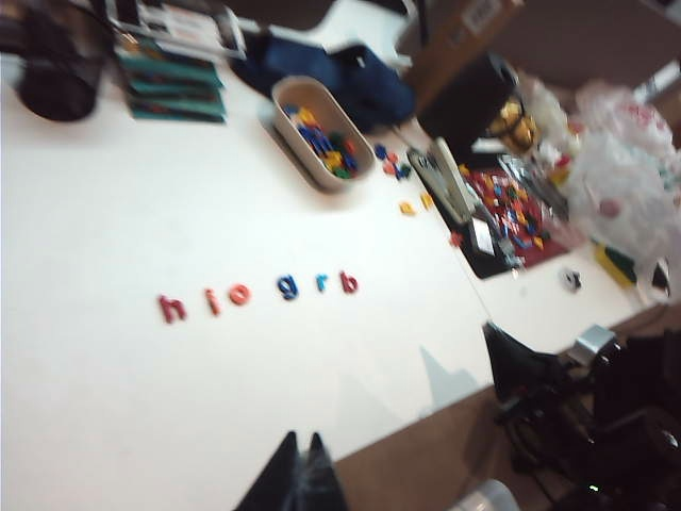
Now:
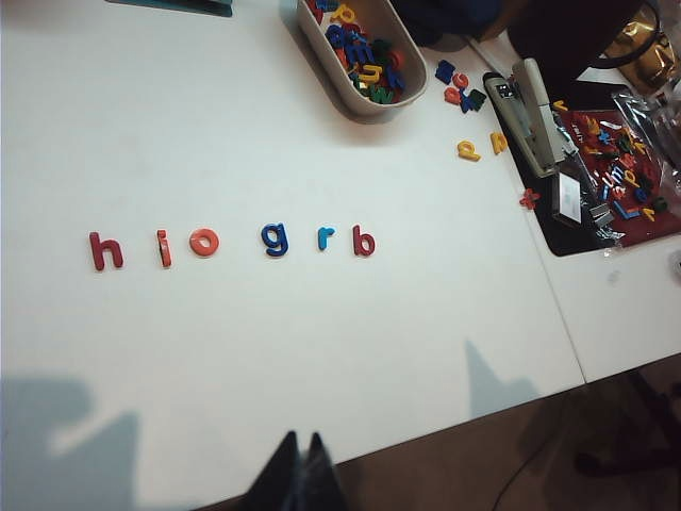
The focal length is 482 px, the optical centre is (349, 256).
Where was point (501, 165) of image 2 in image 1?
[432, 217]
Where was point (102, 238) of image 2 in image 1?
[168, 299]
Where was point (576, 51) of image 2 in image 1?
[468, 129]
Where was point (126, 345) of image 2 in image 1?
[200, 376]
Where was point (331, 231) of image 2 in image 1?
[325, 277]
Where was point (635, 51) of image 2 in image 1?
[509, 124]
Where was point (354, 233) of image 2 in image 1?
[342, 277]
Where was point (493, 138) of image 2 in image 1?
[422, 198]
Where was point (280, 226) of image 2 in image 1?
[289, 277]
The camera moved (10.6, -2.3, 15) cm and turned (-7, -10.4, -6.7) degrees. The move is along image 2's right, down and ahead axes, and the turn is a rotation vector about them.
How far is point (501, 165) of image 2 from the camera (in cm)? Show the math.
Same point in image 1: (432, 217)
Lens distortion: small
Without the rotation = (432, 217) rotated by (7, 10.4, 6.7) degrees = (536, 169)
Shift in x = 536 − 501 = 35 px
Pixels from centre = 536 − 349 = 187 px
Depth = (focal length × move right − pixels from centre × move ahead) ÷ shift = (482 × 10.6 − 187 × 15) ÷ 35 = (5109.2 − 2805) ÷ 35 = 2304.2 ÷ 35 = 65.8 cm
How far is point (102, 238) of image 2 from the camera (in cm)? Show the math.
Same point in image 1: (168, 299)
Lens distortion: small
Without the rotation = (168, 299) rotated by (7, 10.4, 6.7) degrees = (262, 224)
Shift in x = 262 − 102 = 160 px
Pixels from centre = 262 − 349 = -87 px
Depth = (focal length × move right − pixels from centre × move ahead) ÷ shift = (482 × 10.6 − (-87) × 15) ÷ 160 = (5109.2 − (-1305)) ÷ 160 = 6414.2 ÷ 160 = 40.1 cm
